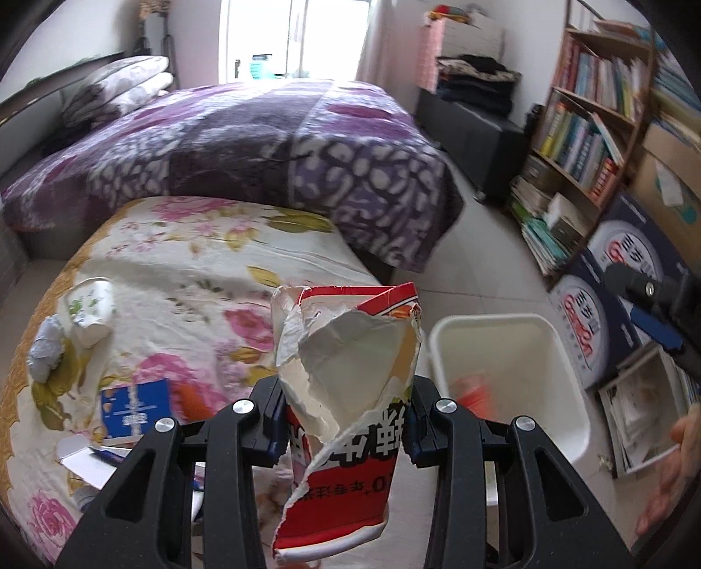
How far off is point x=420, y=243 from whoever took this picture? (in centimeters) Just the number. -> 50.1
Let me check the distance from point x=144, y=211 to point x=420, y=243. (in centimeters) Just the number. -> 54.2
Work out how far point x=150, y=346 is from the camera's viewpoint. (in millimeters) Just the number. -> 240
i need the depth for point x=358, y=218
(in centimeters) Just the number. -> 47.2
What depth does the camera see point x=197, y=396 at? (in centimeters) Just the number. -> 21.6
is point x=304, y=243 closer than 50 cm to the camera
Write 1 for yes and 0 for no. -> 1
